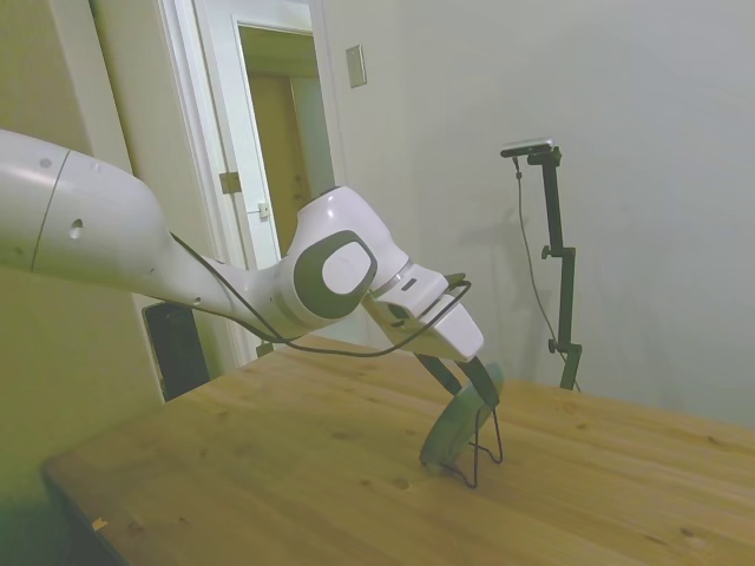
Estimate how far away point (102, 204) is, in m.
0.37
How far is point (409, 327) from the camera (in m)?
0.61
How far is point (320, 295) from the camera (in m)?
0.49
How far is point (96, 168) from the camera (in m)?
0.38
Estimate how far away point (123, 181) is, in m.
0.39
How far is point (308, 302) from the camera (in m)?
0.49
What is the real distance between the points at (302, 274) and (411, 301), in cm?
12.9
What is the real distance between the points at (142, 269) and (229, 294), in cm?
13.9
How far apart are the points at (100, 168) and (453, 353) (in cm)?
40.2
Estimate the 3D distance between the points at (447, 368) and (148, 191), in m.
0.46
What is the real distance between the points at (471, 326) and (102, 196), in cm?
38.9
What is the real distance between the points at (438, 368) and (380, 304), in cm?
17.1
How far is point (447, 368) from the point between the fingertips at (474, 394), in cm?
5.5
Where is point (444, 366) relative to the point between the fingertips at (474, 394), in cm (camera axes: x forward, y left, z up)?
2.9, 3.9, 3.5
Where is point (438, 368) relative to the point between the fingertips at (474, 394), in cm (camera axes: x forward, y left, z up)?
2.5, 4.8, 3.2
